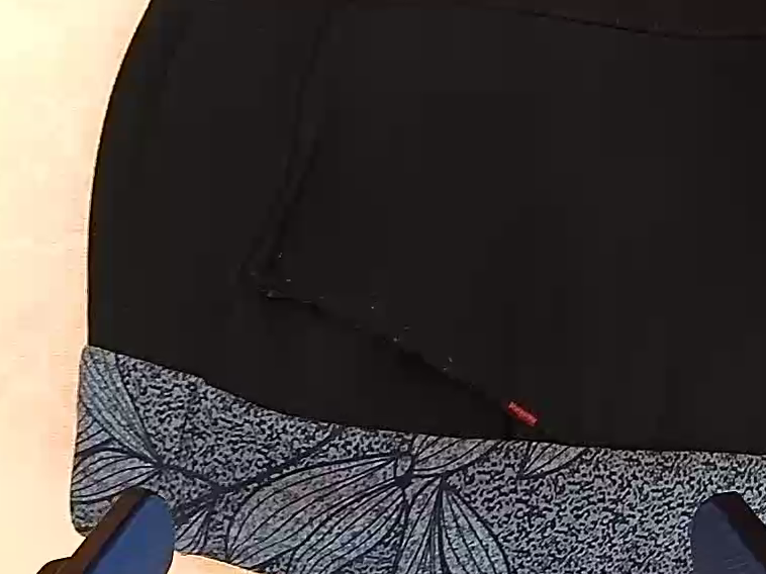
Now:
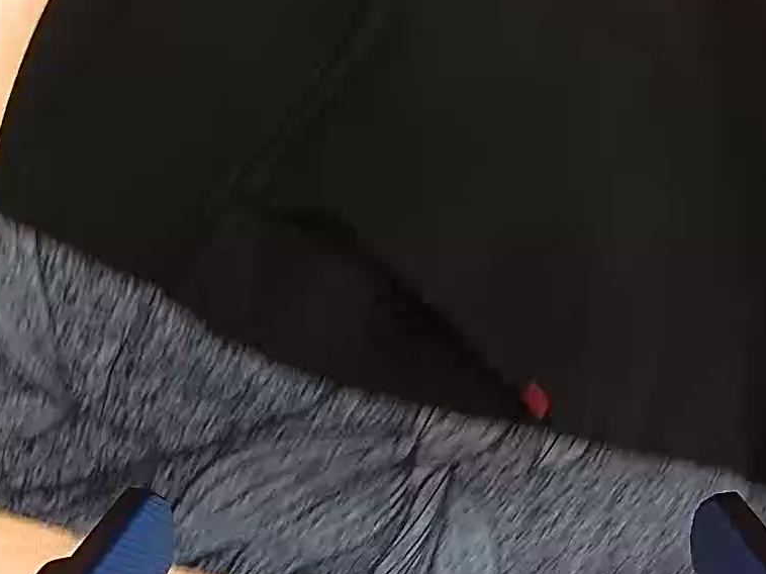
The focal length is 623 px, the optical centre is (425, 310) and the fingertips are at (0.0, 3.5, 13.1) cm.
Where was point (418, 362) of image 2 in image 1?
[418, 390]
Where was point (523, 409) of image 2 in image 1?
[513, 423]
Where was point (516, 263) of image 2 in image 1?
[488, 293]
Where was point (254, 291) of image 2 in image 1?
[266, 356]
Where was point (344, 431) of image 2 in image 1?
[351, 459]
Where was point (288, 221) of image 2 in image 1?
[279, 300]
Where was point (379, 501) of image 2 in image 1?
[381, 511]
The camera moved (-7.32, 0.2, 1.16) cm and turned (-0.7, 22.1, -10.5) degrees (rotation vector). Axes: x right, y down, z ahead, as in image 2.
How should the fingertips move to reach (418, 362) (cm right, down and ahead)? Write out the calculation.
In image 1: (418, 390)
Lens distortion: small
Corrected for the turn = (418, 390) rotated by (0.7, -22.1, 10.5) degrees = (150, 363)
Shift in x = 150 − 418 = -268 px
Pixels from centre = 150 − 425 = -275 px
Depth = (focal length × move right − pixels from centre × move ahead) ÷ shift = (623 × (-7.32) − (-275) × 1.16) ÷ (-268) = (-4560.36 − (-319)) ÷ (-268) = -4241.36 ÷ (-268) = 15.8 cm
Right of the camera = (x − centre x) × depth ÷ focal length = (418 − 425) × 15.8 ÷ 623 = -0.2 cm
Down from the camera = (y − centre y) × depth ÷ focal length = (362 − 310) × 15.8 ÷ 623 = 1.3 cm
From the fingertips = (right, down, depth) − fingertips = (-0.2, 1.3, 15.8) − (0.0, 3.5, 13.1) = (-0.2, -2.2, 2.7) cm
Would the fingertips close on that exact spot? no
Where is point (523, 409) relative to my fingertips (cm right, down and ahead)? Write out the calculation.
In image 1: (513, 423)
Lens distortion: small
Corrected for the turn = (513, 423) rotated by (0.7, -22.1, 10.5) degrees = (248, 410)
Shift in x = 248 − 523 = -275 px
Pixels from centre = 248 − 425 = -177 px
Depth = (focal length × move right − pixels from centre × move ahead) ÷ shift = (623 × (-7.32) − (-177) × 1.16) ÷ (-275) = (-4560.36 − (-205.32)) ÷ (-275) = -4355.04 ÷ (-275) = 15.8 cm
Right of the camera = (x − centre x) × depth ÷ focal length = (523 − 425) × 15.8 ÷ 623 = 2.5 cm
Down from the camera = (y − centre y) × depth ÷ focal length = (409 − 310) × 15.8 ÷ 623 = 2.5 cm
From the fingertips = (right, down, depth) − fingertips = (2.5, 2.5, 15.8) − (0.0, 3.5, 13.1) = (2.5, -1.0, 2.7) cm
Would the fingertips close on that exact spot? no
